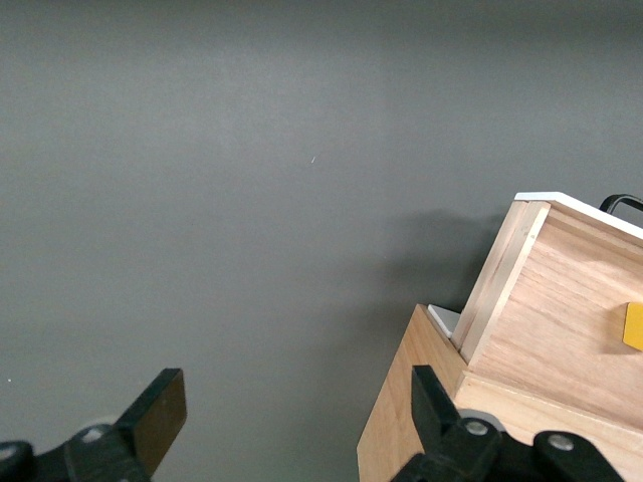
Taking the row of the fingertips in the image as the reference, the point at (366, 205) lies above it.
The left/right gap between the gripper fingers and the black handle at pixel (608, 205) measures 30.3cm to the right.
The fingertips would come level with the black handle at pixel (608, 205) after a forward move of 24.3cm.
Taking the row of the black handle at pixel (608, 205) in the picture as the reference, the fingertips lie below it.
